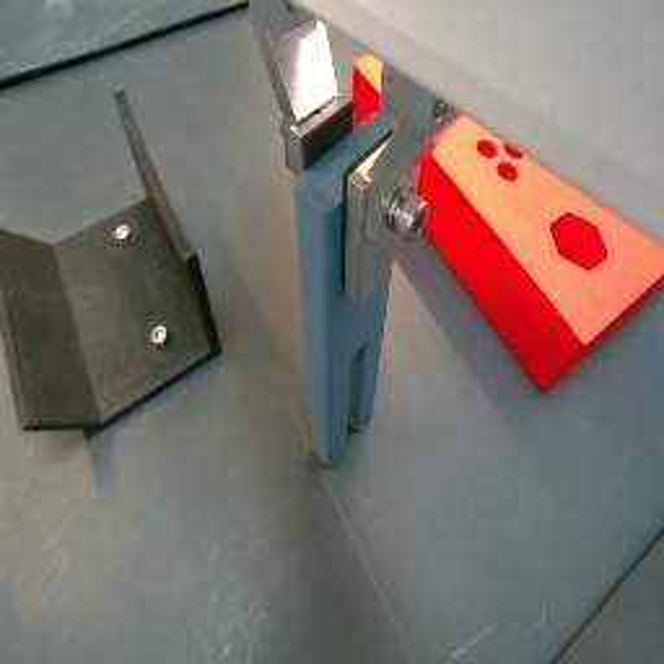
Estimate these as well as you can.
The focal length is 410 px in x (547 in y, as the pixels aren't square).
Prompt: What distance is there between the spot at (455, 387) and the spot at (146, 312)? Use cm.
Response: about 20.7 centimetres

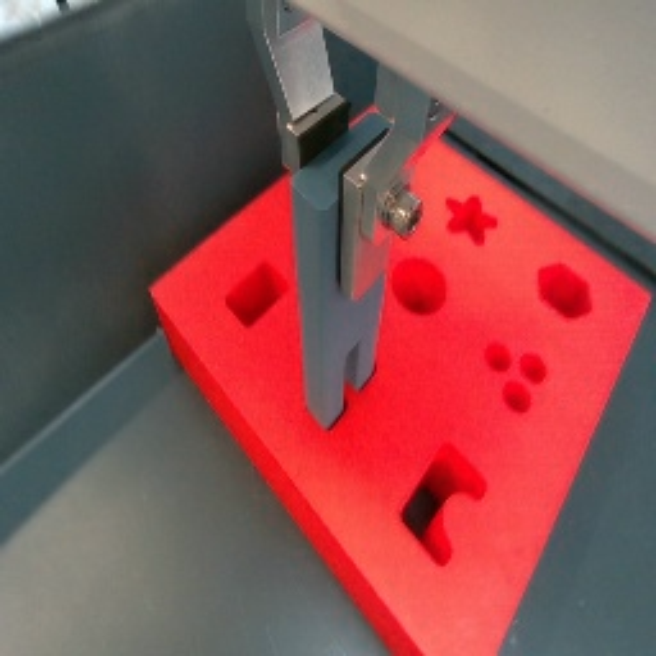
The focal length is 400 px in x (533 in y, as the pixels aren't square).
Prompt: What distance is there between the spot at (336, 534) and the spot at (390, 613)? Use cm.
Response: about 3.4 centimetres

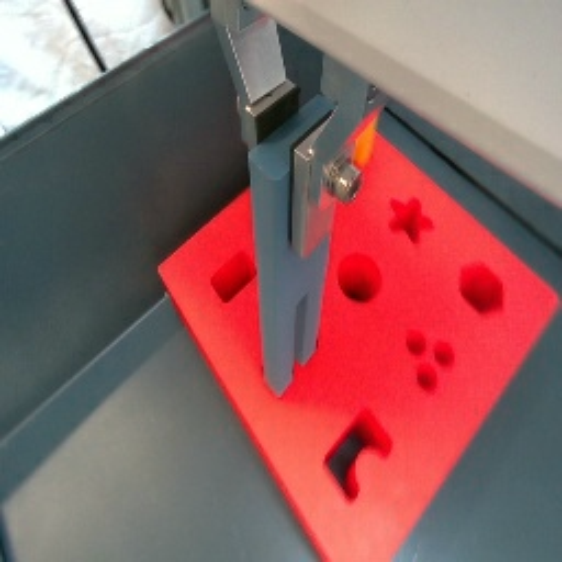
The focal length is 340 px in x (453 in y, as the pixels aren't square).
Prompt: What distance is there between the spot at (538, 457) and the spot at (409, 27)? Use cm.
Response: about 30.2 centimetres

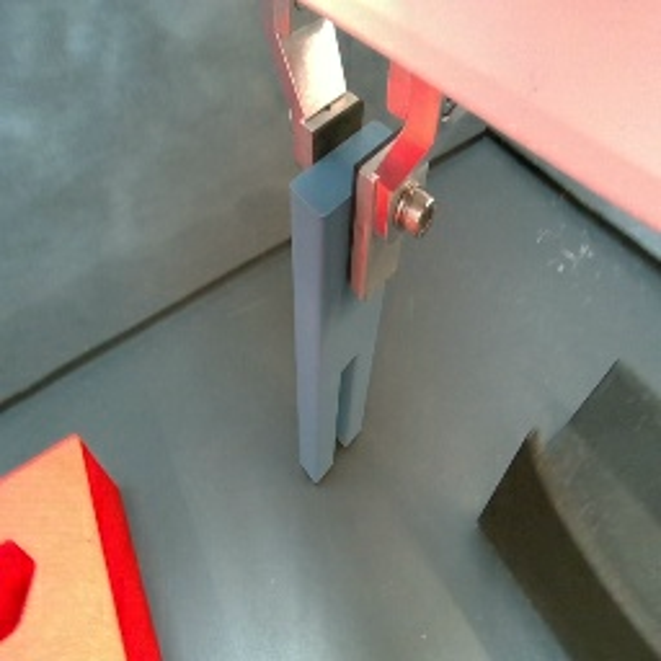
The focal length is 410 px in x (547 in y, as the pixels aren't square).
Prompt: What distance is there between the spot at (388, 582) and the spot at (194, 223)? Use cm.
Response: about 22.7 centimetres

